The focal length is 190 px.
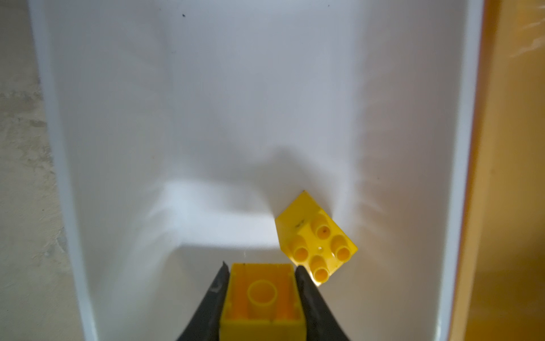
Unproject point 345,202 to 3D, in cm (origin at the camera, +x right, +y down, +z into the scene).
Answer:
(5.8, 2.5, 13.7)

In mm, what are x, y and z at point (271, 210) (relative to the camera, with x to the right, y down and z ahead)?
(5, 31, 141)

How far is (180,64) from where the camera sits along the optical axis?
12.6 cm

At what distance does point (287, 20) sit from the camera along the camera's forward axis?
0.404 feet

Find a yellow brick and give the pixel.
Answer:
(262, 298)

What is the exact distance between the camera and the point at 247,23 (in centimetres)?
12.3

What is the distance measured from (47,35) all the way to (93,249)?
0.278ft

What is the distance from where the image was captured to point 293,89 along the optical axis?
0.129 meters

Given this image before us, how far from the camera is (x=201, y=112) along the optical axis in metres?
0.131

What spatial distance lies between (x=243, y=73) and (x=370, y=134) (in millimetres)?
90

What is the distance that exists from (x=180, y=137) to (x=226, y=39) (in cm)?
6.8

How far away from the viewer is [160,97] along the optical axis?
0.126 m

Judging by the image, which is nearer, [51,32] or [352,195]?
[51,32]

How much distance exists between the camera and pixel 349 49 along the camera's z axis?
0.405 ft

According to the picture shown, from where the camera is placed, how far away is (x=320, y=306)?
0.067m

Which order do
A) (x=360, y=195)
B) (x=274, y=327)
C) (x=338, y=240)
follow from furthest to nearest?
(x=360, y=195) > (x=338, y=240) > (x=274, y=327)

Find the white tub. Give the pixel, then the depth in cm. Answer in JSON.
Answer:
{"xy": [206, 117], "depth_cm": 13.2}

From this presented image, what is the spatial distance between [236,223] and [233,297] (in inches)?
2.78

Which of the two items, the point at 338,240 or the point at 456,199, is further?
the point at 338,240
